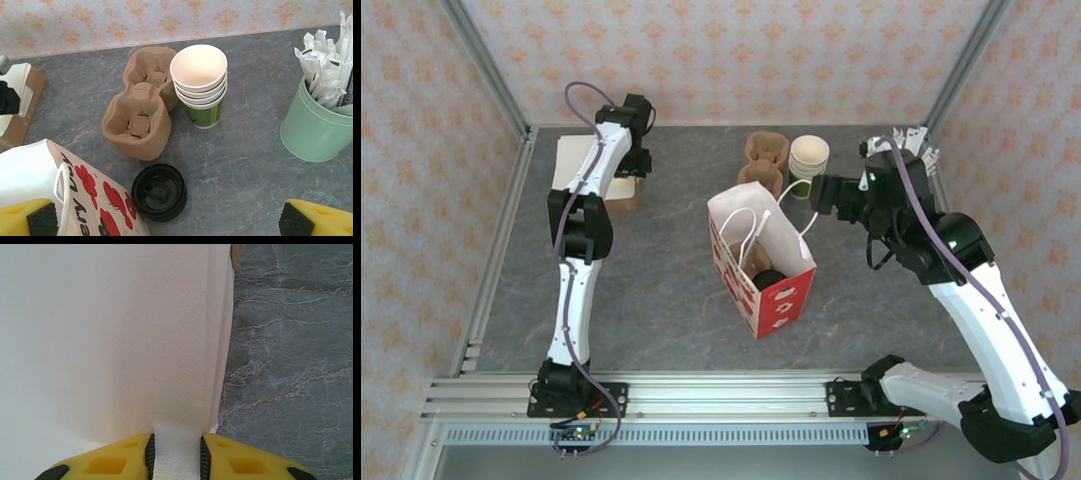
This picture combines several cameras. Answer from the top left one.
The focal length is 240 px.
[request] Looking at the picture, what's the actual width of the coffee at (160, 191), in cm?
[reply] Close to 9.0 cm.
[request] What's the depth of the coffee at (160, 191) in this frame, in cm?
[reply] It's roughly 41.3 cm from the lens.
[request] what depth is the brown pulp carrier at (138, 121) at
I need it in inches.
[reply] 17.9 in or so.
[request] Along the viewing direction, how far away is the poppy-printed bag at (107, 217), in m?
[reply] It's 0.264 m away.
